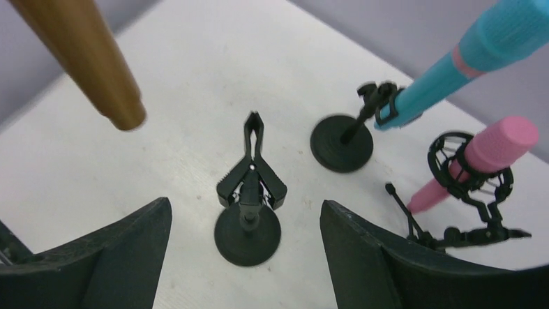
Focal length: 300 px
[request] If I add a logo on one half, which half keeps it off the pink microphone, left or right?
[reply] left
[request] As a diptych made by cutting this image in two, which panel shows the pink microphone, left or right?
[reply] right
